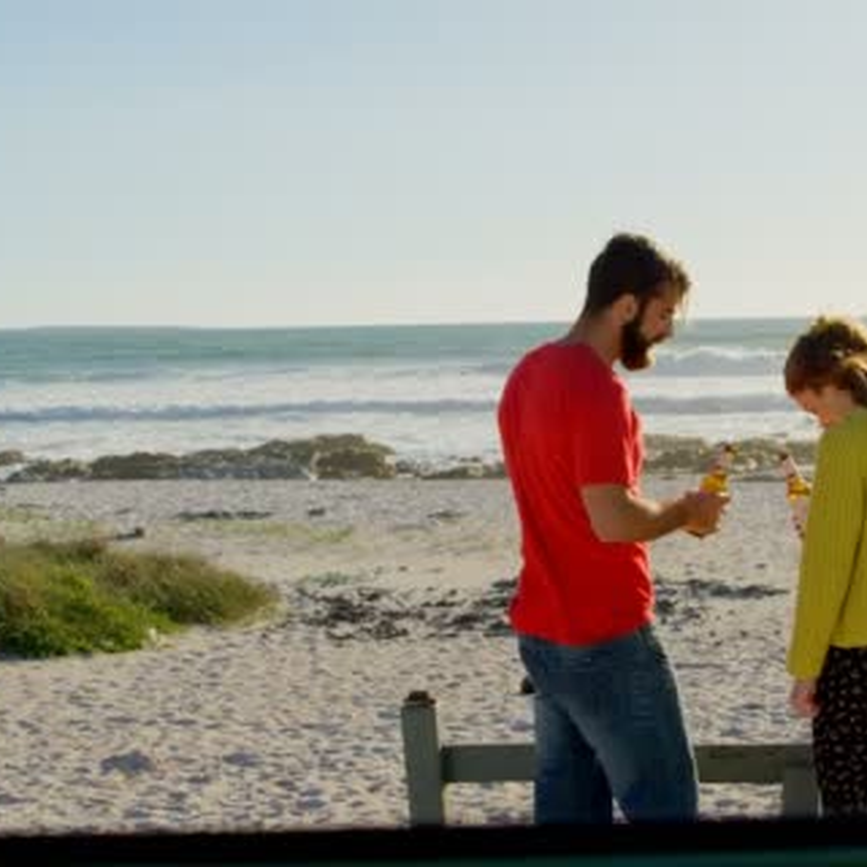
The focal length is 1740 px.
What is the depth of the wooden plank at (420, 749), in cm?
370.5
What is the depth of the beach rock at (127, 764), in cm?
882.8
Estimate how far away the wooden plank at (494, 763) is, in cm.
374.4
